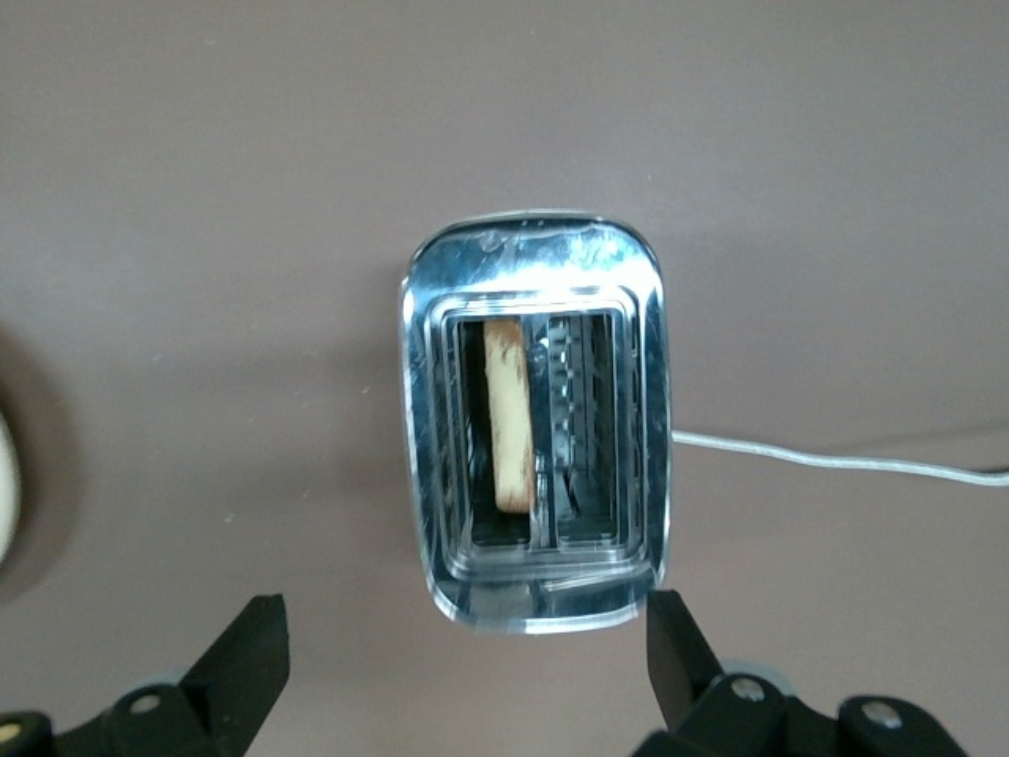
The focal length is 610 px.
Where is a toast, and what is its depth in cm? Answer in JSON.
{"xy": [508, 415], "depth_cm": 34.9}
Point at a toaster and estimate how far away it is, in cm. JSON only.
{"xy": [532, 552], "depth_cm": 36.6}
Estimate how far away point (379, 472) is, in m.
0.542
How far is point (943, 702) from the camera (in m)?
0.578
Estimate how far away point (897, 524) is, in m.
0.552
